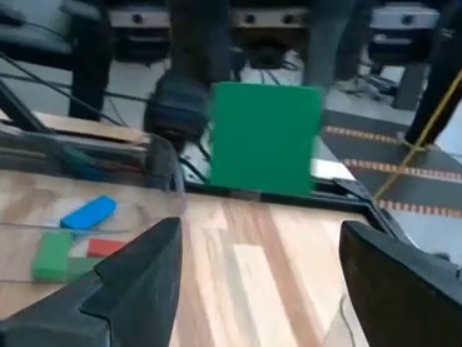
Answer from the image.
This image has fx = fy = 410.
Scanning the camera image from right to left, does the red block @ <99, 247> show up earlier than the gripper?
no
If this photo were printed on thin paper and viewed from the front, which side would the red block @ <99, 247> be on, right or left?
left
